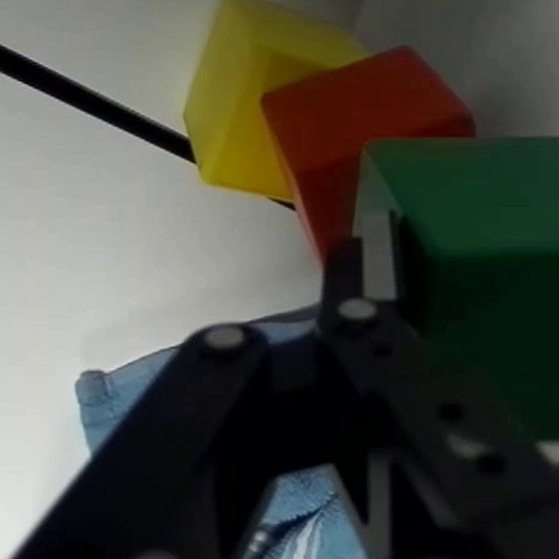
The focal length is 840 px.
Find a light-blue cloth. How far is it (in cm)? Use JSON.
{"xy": [308, 553], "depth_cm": 36.2}
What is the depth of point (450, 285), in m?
0.150
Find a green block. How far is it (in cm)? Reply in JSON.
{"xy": [532, 248], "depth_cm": 15.1}
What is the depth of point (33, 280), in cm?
32.3
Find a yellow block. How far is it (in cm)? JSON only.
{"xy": [275, 48], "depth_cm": 25.1}
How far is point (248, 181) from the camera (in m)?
0.266
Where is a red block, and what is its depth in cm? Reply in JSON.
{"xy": [373, 100], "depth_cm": 23.5}
